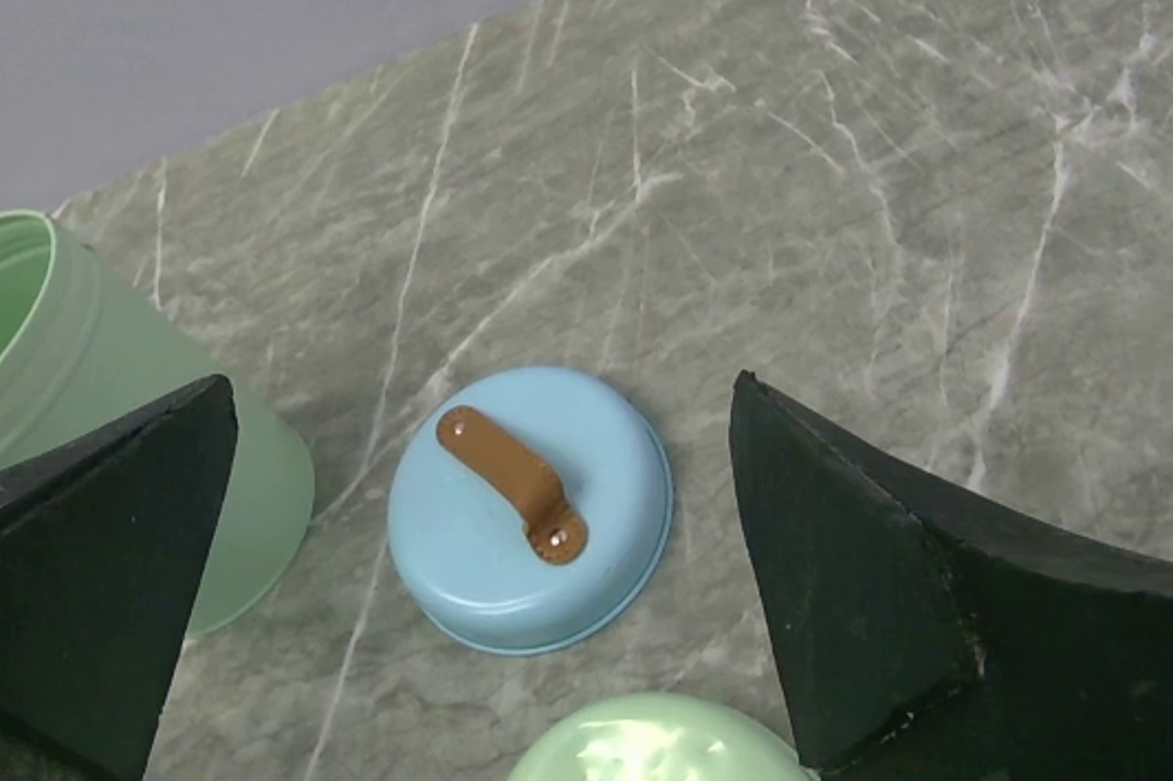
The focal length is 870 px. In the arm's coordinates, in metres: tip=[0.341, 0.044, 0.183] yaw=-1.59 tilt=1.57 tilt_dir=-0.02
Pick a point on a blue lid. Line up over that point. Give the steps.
Blue lid: pixel (469, 562)
Where the gripper would land: (716, 680)
Error right in the image ≈ -0.076 m
Error up in the image ≈ 0.042 m
Image right, in the arm's axes = (cos(yaw), sin(yaw)) = (cos(-1.59), sin(-1.59)) = (-0.019, -1.000)
Image up, in the arm's axes = (-sin(yaw), cos(yaw)) = (1.000, -0.019)
Move = error right · image right + error up · image up = -0.076 · (-0.019, -1.000) + 0.042 · (1.000, -0.019) = (0.043, 0.075) m
Target = tip + move = (0.341, 0.044) + (0.043, 0.075) = (0.384, 0.119) m
Distance to move = √(0.043² + 0.075²) = 0.086 m
Lined up before moving (within 0.02 m)? 0.086 ≥ 0.02, so no
